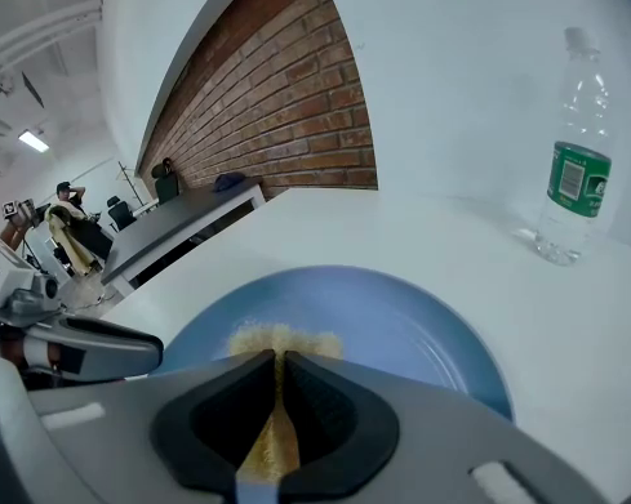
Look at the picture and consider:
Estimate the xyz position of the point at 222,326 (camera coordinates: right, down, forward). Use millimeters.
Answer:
(-88, 74, 167)

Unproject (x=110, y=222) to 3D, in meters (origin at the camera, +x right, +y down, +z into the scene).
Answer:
(-4.591, -0.682, 2.906)

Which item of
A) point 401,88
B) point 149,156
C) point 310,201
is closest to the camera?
point 401,88

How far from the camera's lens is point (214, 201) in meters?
0.744

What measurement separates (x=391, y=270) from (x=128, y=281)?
2.634 feet

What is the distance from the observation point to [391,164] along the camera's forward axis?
0.334m

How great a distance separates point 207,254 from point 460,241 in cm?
40.5

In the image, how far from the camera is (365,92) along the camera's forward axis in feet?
0.909

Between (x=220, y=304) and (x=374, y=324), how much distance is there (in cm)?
14.2

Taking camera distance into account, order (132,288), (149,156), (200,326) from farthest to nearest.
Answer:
(149,156), (132,288), (200,326)

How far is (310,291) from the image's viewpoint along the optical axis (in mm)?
188

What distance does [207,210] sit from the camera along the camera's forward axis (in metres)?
0.698

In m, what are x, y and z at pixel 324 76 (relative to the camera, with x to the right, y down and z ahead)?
(0.045, -0.497, 0.444)

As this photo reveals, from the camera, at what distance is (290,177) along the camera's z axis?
775 mm

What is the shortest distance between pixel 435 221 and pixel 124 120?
9.905 ft

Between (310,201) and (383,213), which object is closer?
(383,213)

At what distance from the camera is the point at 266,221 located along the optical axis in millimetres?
393

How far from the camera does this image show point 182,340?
0.468 ft

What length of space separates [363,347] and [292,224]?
10.01 inches

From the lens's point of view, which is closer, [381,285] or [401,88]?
[381,285]

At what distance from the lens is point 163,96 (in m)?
0.772

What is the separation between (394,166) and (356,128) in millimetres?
263

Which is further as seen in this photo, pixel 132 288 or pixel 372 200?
pixel 132 288
